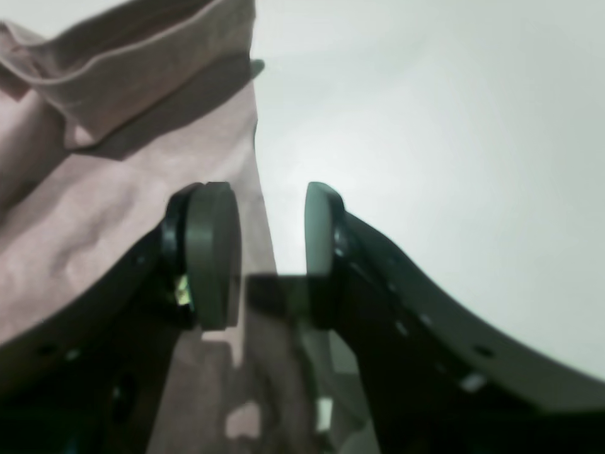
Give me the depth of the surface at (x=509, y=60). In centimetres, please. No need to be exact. The surface at (x=509, y=60) sits about 12 centimetres away.
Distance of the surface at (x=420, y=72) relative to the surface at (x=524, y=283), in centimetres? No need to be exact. 8 centimetres or so.
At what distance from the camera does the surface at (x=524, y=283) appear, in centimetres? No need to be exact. It's roughly 11 centimetres from the lens.
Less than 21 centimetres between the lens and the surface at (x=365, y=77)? Yep
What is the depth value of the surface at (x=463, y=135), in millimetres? I'd say 114 millimetres.
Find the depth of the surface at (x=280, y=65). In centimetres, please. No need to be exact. 12 centimetres from the camera.
